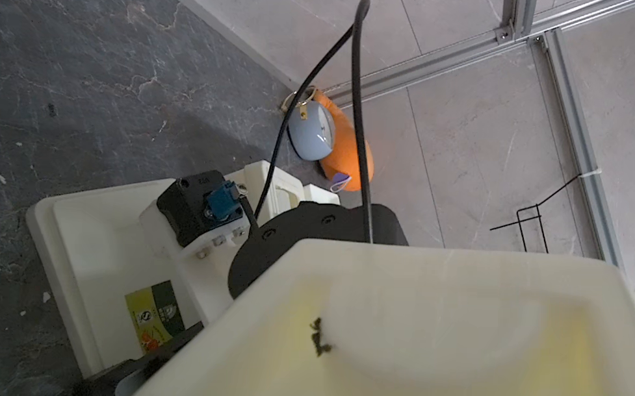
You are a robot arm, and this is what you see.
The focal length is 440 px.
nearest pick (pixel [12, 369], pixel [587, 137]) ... Pixel [12, 369]
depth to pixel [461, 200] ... 855 mm
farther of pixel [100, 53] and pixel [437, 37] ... Pixel [437, 37]
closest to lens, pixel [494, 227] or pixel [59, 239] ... Pixel [59, 239]
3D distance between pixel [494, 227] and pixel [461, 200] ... 85 mm
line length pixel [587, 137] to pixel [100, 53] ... 757 mm
